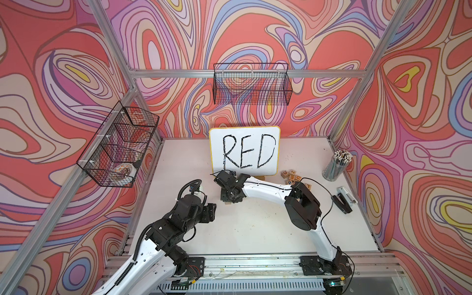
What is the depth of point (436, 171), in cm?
60.0
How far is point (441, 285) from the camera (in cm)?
59.9
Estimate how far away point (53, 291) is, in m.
0.543
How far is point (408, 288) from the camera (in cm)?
71.2
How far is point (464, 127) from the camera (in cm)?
52.9
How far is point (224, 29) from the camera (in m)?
0.795
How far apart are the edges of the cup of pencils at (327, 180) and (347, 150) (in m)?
0.196
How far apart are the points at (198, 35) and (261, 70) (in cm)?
33.5
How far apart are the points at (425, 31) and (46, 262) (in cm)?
144.0
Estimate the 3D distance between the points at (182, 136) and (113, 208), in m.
0.600
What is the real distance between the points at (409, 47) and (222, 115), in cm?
89.5
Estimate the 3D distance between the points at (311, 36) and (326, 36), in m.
0.069
